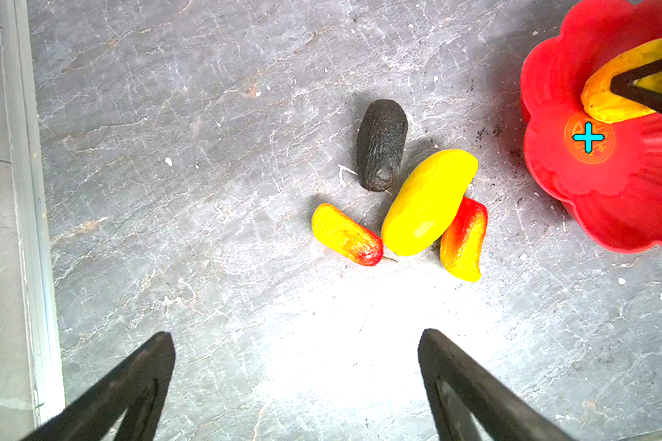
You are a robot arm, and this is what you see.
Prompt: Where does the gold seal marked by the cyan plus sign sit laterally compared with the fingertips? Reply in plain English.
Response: It comes to 13.6 inches to the right.

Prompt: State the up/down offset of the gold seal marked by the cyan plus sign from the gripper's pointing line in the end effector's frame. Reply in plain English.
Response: Shift 0.7 inches up to line up.

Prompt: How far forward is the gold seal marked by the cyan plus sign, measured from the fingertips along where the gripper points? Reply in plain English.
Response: About 9.2 inches, forward only.

